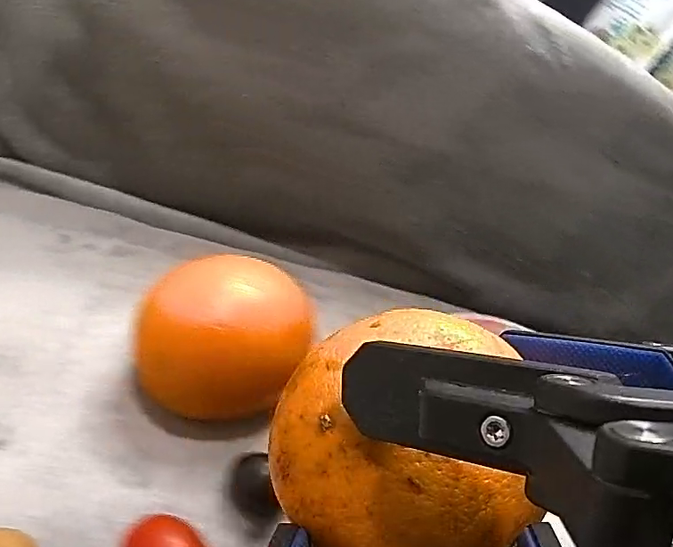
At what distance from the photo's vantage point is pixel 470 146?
0.957 feet

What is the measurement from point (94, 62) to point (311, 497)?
0.25 metres

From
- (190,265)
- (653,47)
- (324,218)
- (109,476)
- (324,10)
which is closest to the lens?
(109,476)

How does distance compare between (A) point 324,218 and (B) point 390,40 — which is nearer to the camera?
(B) point 390,40

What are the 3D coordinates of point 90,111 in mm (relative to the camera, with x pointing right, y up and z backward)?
(-139, 97, -280)

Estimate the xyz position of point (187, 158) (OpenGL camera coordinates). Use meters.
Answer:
(-0.084, 0.067, -0.298)

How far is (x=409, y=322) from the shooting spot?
0.13m

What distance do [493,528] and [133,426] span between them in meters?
0.15

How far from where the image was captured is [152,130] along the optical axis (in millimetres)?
288

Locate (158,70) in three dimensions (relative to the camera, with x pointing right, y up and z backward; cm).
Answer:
(-9.3, 10.8, -26.1)

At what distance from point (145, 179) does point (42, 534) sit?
8.27 inches

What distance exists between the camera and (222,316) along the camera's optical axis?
194 millimetres

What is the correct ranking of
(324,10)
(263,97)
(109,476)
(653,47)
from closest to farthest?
(109,476) → (324,10) → (263,97) → (653,47)

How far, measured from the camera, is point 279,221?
0.33 meters

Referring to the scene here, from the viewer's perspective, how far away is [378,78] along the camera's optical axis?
0.27 metres

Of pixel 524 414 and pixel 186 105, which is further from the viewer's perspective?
pixel 186 105

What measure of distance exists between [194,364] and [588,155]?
250mm

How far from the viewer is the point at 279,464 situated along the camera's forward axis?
12.1 cm

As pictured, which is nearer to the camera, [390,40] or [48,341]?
[48,341]

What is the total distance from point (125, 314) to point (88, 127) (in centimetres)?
12.0

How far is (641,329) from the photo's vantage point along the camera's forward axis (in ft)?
1.28

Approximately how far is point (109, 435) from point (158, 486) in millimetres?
30

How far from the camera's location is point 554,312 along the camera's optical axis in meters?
0.38
